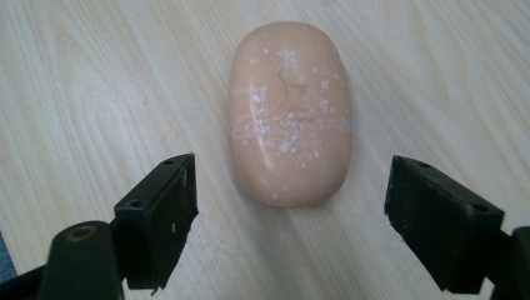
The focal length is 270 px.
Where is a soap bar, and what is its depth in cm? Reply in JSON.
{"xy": [289, 94], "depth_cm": 12.3}
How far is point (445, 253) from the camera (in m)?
0.068
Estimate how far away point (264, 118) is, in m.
0.122
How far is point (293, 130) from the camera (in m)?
0.121
